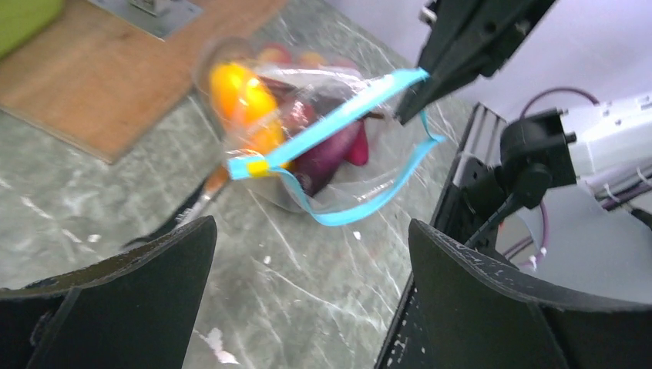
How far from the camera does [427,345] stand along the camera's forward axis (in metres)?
0.323

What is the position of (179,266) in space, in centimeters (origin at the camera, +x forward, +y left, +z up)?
(11.0, 4.9, -2.8)

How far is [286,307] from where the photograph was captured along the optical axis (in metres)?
0.292

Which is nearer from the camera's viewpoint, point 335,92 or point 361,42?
point 335,92

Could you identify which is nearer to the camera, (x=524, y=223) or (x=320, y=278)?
(x=320, y=278)

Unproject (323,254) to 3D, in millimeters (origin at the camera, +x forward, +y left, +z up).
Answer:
(336, 3, -71)

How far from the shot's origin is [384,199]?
0.997 feet

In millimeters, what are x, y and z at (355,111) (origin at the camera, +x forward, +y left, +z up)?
(212, -19, 46)

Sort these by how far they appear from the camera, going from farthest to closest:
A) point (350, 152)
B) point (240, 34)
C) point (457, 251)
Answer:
1. point (240, 34)
2. point (350, 152)
3. point (457, 251)

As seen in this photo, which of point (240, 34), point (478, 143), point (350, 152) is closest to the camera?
point (350, 152)

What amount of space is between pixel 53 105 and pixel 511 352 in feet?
1.258

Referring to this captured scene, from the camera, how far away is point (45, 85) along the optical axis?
307 millimetres

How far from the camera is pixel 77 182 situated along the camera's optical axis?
0.283m

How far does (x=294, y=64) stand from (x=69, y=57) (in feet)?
0.769

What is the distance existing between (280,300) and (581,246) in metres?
0.498

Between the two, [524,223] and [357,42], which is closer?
[524,223]

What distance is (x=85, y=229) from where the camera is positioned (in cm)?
26.5

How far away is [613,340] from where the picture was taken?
1.85 inches

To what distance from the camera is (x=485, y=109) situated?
0.661 metres

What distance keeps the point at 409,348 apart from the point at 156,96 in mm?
361

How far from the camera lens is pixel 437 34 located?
0.224m

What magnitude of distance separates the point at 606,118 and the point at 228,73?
0.366 meters

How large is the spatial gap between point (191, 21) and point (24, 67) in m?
0.198
